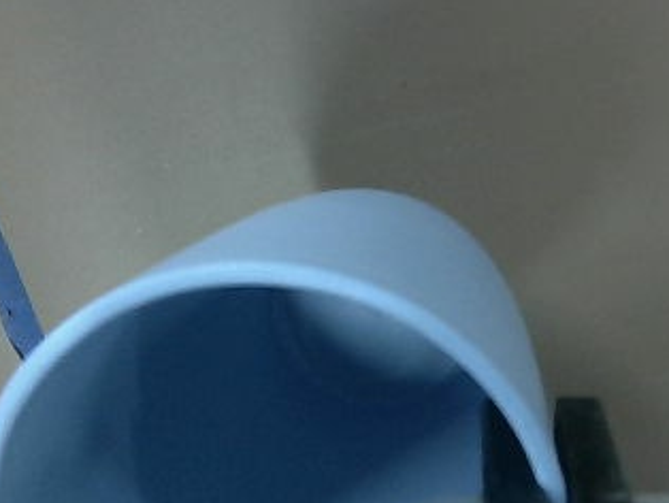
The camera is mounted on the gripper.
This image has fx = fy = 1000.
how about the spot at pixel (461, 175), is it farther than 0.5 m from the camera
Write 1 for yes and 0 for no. 0
